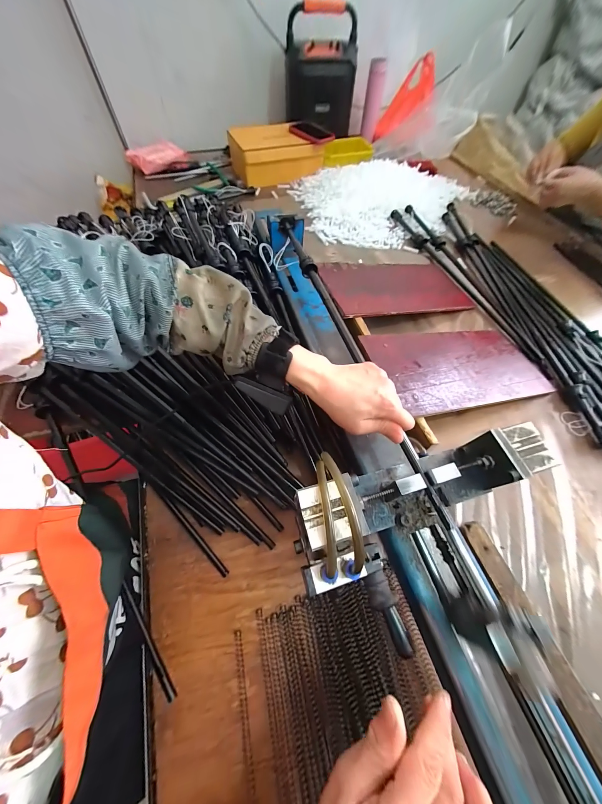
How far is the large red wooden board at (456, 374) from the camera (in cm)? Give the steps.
Edge pixels: (358, 337), (552, 391)
Actual size ≈ 36.6 cm
Size in pixels = √((552 − 358)² + (391 − 337)²) = 201 px
Focal length ≈ 260 px
Distance from the camera = focal length × actual size ÷ size in pixels = 260 × 36.6 ÷ 201 = 47.3 cm
